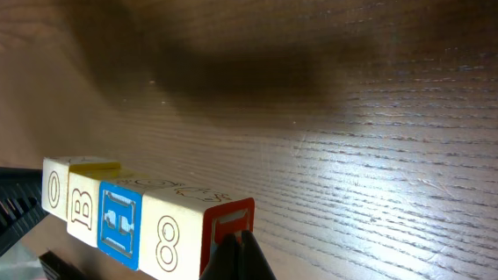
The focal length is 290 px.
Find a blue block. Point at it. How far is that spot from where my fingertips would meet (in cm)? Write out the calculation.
Where the fingertips would meet: at (229, 255), depth: about 9.5 cm
Blue block: at (120, 200), depth: about 10.9 cm
Forward = object depth - fingertip depth = 10.9 - 9.5 = 1.4 cm
Right of the fingertips: about -4.2 cm
Down from the fingertips: about -1.6 cm
Straight-line distance = sqrt(forward^2 + right^2 + down^2) = sqrt(1.4^2 + (-4.2)^2 + (-1.6)^2) = 4.7 cm
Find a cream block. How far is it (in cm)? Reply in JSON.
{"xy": [60, 166], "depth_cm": 13.7}
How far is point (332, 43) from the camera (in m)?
0.130
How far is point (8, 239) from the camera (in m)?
0.162
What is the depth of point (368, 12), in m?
0.117
